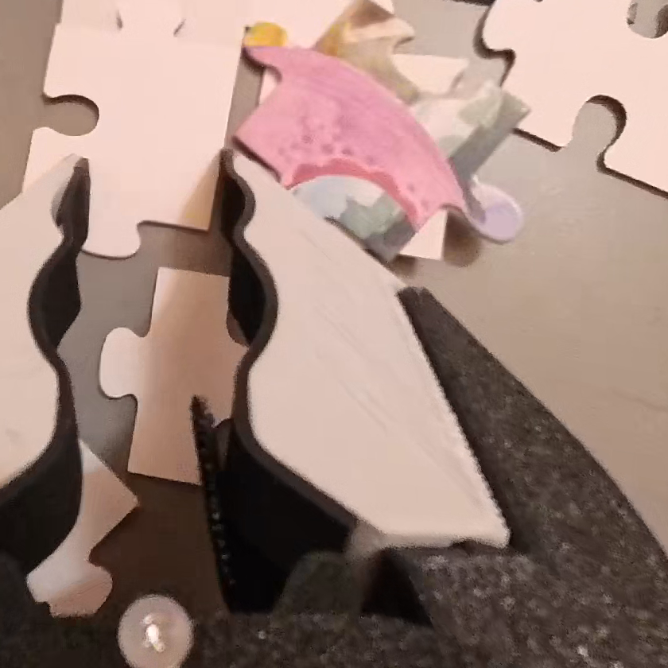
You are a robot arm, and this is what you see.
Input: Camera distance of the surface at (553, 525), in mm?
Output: 75 mm.
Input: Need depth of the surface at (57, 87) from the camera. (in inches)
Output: 5.5 in.
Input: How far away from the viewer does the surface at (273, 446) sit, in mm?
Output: 75 mm.
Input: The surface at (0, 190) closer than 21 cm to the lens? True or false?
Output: True.
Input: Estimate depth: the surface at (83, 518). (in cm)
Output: 14.2 cm.
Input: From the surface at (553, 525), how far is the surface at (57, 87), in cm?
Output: 13.4 cm.
